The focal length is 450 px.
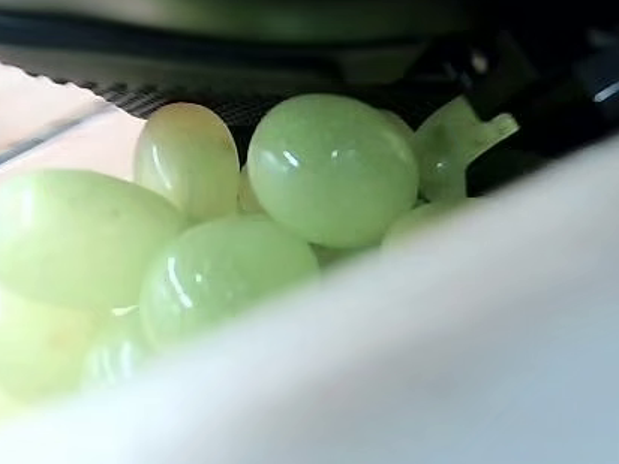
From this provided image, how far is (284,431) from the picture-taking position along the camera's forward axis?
0.062m

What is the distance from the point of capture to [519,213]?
0.069 meters

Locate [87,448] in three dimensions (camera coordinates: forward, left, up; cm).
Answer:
(6.5, 3.3, -3.3)

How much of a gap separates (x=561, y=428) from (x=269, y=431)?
0.040 metres

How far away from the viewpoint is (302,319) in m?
0.071

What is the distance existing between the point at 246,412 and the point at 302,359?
0.011m

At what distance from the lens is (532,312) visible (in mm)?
66

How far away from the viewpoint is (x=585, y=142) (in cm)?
5.9

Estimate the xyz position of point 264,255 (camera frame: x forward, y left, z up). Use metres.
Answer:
(0.070, 0.007, -0.004)

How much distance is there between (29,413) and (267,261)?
0.050m

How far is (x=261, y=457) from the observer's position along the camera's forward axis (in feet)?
0.201

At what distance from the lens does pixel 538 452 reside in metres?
0.063

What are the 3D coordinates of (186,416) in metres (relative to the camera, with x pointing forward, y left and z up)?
(0.064, 0.018, -0.027)

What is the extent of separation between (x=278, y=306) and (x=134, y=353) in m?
0.024

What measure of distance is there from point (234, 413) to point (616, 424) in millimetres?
52

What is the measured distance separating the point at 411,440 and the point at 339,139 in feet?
0.146

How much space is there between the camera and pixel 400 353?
0.219ft

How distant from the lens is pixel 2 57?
0.061 m
